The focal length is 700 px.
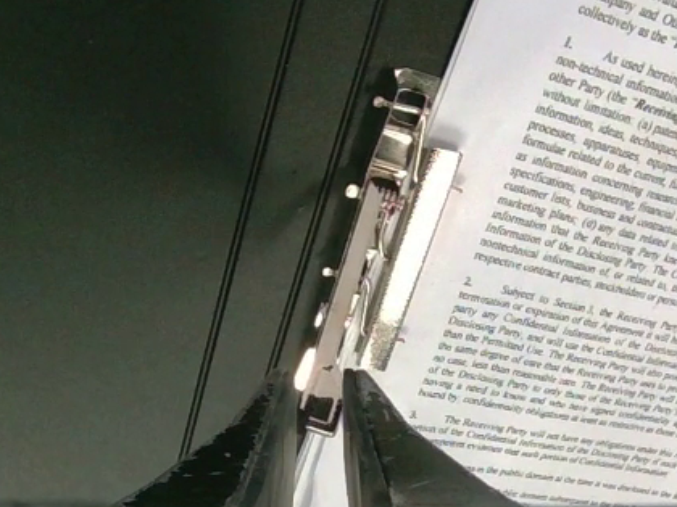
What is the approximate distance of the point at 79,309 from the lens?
0.641 feet

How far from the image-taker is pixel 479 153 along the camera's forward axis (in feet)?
0.64

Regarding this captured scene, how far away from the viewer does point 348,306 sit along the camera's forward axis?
20.6 cm

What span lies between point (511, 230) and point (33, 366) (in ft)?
0.48

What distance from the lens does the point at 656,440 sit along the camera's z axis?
25.1 cm

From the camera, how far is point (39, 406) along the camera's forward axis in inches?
8.09

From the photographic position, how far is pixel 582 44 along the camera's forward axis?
0.19 m

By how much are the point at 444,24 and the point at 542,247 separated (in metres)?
0.07

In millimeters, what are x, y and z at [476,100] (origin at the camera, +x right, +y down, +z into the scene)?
(37, -41, 190)

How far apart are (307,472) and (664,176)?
14.5cm

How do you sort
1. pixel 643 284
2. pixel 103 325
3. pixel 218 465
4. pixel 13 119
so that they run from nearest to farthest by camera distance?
pixel 218 465 → pixel 13 119 → pixel 103 325 → pixel 643 284

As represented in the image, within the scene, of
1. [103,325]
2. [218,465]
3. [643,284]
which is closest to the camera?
[218,465]

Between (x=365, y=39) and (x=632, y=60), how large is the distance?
74 mm

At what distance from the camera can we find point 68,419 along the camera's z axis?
209mm

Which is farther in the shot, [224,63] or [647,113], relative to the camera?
[647,113]

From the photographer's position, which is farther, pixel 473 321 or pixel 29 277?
pixel 473 321

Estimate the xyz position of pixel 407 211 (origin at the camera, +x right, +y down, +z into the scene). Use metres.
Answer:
(0.019, -0.011, 0.196)

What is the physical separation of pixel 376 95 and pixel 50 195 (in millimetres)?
90

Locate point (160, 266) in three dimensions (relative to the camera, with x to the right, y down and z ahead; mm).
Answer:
(-50, 4, 194)

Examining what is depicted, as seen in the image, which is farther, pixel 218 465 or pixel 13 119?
pixel 13 119

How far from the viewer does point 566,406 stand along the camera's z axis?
238 millimetres

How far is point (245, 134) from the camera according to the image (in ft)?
0.60
